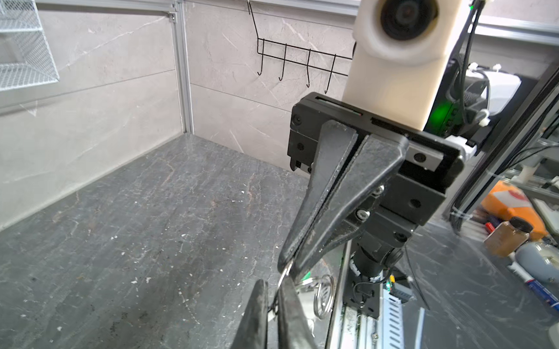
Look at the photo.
1. Of the two, the spot at (223, 69) and the spot at (261, 216), which one is farther back?
The spot at (223, 69).
2. which one is more distant the spot at (224, 166) or the spot at (164, 344)
The spot at (224, 166).
3. Which lies at a shorter distance from the camera: the spot at (158, 17) or the spot at (119, 33)?
The spot at (119, 33).
4. In the actual world, the spot at (261, 216) is how far from the spot at (119, 33)?
24.5 inches.
5. How far is the spot at (477, 226) from where the picture was taken?
27.3 inches.
6. If I drew a straight line from the spot at (158, 17) to the spot at (223, 69), how long would it be?
9.5 inches.
7. In the actual world, the spot at (477, 226) is how far from the spot at (164, 344)?
34.2 inches.
